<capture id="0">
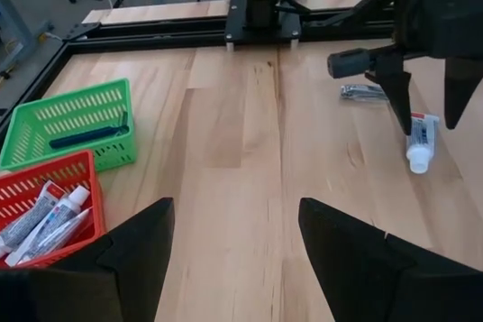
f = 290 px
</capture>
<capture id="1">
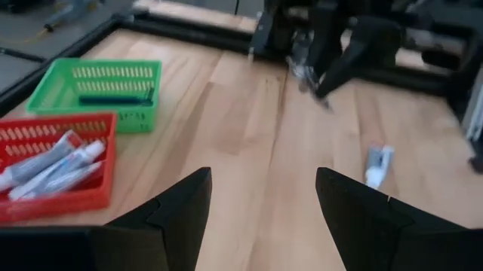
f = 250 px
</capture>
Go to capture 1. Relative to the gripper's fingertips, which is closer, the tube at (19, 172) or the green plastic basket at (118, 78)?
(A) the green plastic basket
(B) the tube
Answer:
B
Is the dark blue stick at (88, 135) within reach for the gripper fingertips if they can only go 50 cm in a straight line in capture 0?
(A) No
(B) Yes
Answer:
B
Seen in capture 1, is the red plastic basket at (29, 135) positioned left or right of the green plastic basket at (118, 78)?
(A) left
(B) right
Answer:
A
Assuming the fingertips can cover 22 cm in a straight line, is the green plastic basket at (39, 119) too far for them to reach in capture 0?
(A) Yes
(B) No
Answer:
A
